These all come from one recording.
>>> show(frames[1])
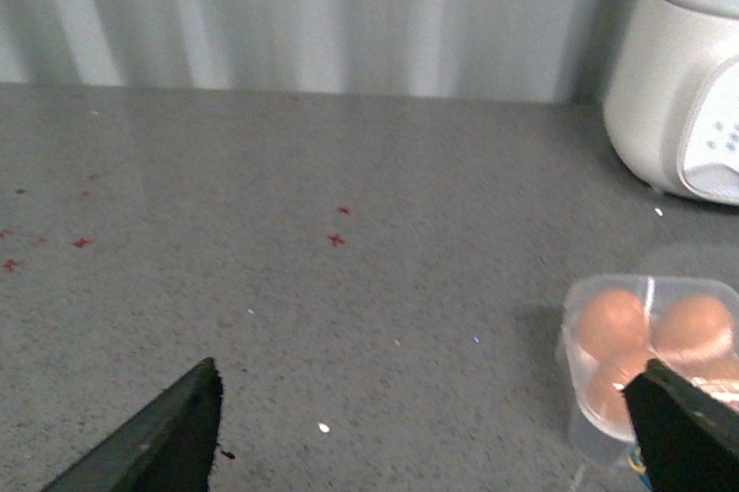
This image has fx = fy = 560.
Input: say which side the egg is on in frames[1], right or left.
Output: right
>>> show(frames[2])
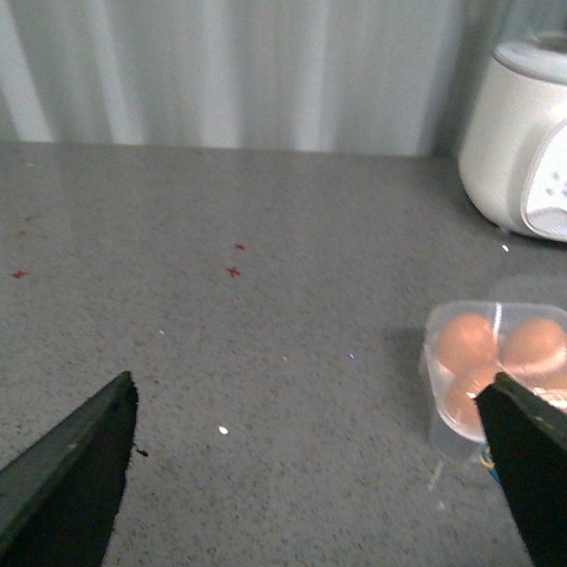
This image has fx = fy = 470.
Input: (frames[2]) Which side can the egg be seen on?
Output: right
